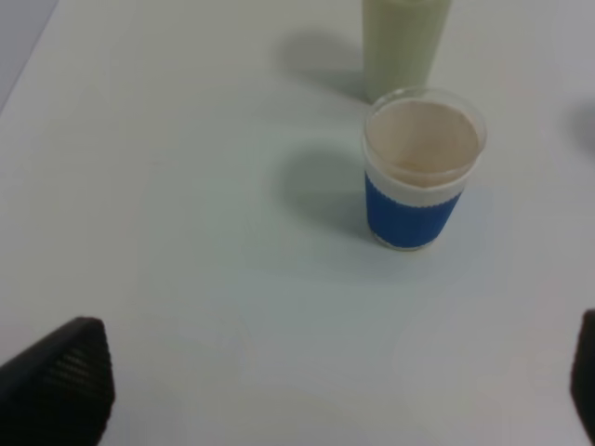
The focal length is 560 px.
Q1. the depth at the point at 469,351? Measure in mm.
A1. 367 millimetres

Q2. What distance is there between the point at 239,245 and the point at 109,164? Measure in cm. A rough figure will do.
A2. 14 centimetres

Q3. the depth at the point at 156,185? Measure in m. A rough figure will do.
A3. 0.45 metres

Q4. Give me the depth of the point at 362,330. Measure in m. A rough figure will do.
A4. 0.38 metres

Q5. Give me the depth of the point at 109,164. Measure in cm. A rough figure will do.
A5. 46 centimetres

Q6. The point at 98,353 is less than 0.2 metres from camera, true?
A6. yep

